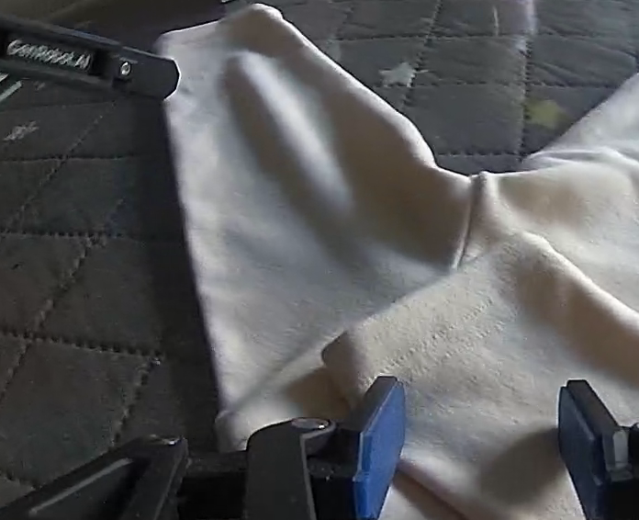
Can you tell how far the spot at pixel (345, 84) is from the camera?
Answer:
30.4 cm.
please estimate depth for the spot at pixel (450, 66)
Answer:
32.0 cm.
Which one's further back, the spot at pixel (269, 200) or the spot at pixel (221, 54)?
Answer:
The spot at pixel (221, 54).
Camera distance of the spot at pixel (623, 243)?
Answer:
21.0 cm.
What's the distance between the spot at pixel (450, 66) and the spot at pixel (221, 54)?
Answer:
12.5 cm.
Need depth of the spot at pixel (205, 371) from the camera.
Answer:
20.9 cm.
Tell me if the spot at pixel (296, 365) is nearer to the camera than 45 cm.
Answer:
Yes.
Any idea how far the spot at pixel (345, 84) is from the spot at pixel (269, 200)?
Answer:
7.7 cm.
